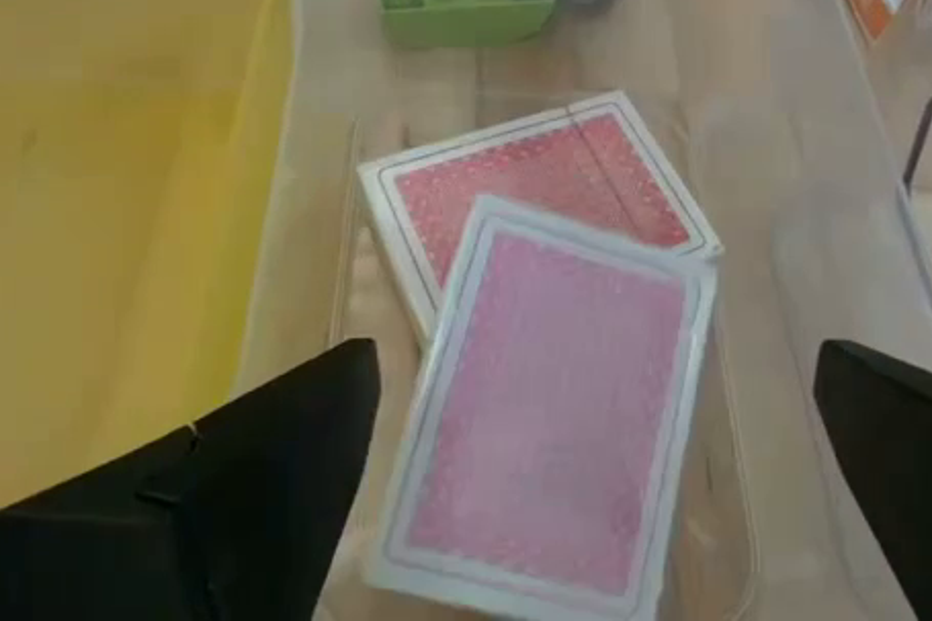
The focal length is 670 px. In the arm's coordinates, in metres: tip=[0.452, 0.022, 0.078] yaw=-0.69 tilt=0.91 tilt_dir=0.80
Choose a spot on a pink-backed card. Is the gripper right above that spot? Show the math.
Pink-backed card: at (533, 484)
Going straight down, the gripper lands at: (568, 457)
Gap right in the image ≈ -0.008 m
Gap up in the image ≈ -0.006 m
Image right, in the arm's axes = (cos(yaw), sin(yaw)) = (cos(-0.69), sin(-0.69)) = (0.771, -0.637)
Image up, in the arm's axes = (-sin(yaw), cos(yaw)) = (0.637, 0.771)
Move = gap right × image right + gap up × image up = -0.008 × (0.771, -0.637) + (-0.006) × (0.637, 0.771) = (-0.010, 0.000) m
Target = tip + move = (0.452, 0.022) + (-0.010, 0.000) = (0.442, 0.022) m
Length of the move = √((-0.010)² + 0.000²) = 0.010 m
Lined up (within 0.02 m)? 0.010 < 0.02, so yes
